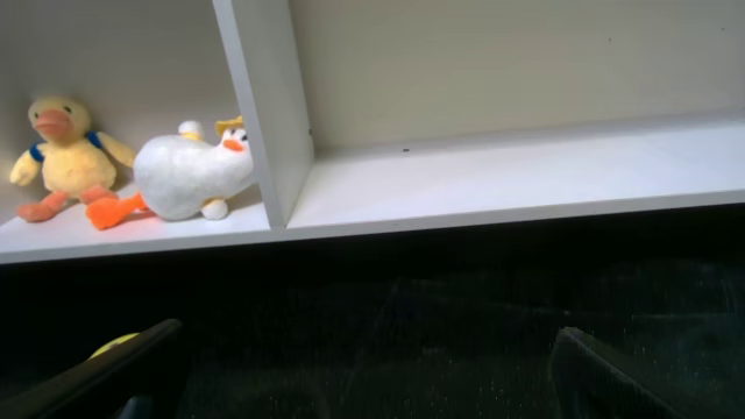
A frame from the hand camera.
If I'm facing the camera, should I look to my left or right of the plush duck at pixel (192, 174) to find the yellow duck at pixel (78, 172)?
Right

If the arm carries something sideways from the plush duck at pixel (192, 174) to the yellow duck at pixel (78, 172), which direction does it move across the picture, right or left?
Left

